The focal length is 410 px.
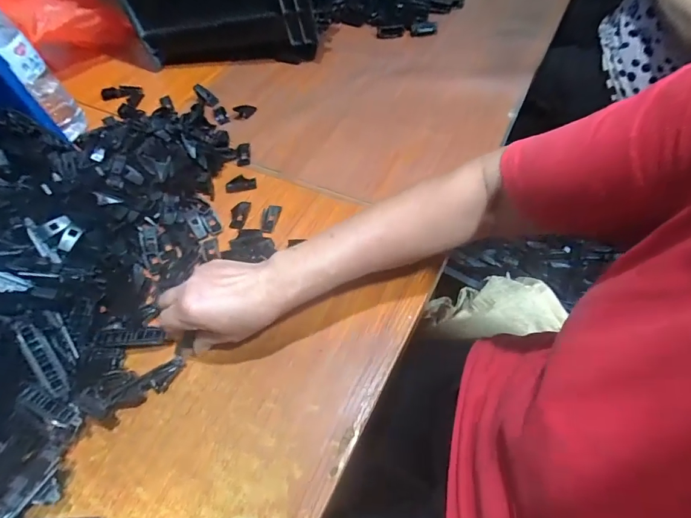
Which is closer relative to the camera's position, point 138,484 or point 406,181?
point 138,484

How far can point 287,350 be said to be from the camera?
423mm

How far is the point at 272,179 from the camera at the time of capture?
1.821 feet

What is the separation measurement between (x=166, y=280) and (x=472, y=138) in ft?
1.483

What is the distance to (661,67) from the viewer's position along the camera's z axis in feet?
2.557

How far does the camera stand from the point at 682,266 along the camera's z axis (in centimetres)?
22.7

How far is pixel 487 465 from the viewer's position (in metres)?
0.382

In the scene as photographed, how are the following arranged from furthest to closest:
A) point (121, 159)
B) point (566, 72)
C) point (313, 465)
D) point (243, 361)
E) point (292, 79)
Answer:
point (566, 72)
point (292, 79)
point (121, 159)
point (243, 361)
point (313, 465)

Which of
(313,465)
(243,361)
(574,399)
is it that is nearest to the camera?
(574,399)

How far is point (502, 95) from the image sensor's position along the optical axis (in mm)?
617

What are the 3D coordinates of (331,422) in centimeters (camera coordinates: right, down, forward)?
(-1.3, 15.2, 37.6)

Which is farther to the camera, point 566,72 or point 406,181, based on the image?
point 566,72

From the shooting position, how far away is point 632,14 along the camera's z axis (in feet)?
2.671

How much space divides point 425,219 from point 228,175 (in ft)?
1.046

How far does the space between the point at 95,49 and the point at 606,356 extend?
991 mm

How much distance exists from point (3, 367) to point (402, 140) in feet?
1.707

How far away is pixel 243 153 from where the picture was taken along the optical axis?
589mm

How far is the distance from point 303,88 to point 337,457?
22.05 inches

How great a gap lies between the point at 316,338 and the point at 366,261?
107mm

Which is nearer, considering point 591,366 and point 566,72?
point 591,366

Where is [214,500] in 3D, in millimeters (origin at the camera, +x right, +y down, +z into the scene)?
(-113, 208, 350)

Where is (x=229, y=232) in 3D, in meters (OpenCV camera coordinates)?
(-0.145, -0.033, 0.510)

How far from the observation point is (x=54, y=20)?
2.368 feet
